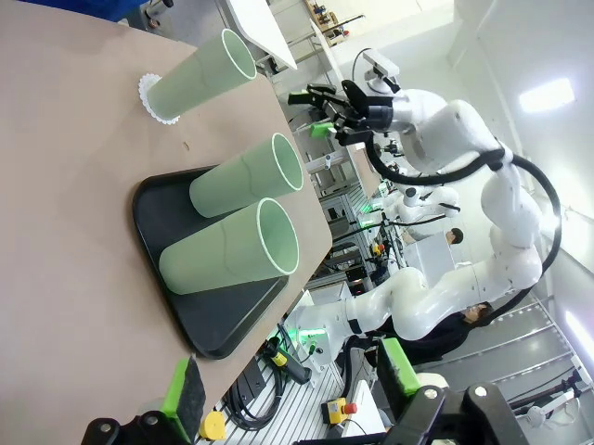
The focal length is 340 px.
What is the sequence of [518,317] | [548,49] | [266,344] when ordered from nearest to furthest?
1. [266,344]
2. [548,49]
3. [518,317]

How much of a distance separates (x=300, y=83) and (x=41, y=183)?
3.386m

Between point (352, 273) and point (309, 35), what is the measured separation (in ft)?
8.104

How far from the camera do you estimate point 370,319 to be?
90.9cm

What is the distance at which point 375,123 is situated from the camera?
0.536m

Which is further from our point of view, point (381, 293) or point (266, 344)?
point (381, 293)

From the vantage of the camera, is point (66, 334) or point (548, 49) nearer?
point (66, 334)

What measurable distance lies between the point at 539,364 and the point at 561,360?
28.2 cm

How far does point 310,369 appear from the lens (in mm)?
898

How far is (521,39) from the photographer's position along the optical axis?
237.2 cm

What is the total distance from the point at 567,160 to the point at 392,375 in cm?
357.6

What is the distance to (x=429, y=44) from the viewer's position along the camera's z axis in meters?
3.357

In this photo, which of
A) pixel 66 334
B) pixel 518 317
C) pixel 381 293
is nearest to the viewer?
pixel 66 334

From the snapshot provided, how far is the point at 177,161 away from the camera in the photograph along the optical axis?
461mm

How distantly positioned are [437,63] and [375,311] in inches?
156.66

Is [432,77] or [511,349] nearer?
[511,349]

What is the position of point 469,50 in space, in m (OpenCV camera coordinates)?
(2.147, -2.217, 3.417)

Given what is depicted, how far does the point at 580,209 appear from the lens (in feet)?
8.088

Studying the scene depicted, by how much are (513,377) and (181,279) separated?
3.850m

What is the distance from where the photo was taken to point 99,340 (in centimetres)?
28.0

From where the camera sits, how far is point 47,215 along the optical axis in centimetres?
26.0

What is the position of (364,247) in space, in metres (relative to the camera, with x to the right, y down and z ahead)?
(0.466, 0.147, 2.321)

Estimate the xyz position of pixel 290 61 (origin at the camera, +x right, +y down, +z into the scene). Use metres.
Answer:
(-0.034, -0.711, 1.322)
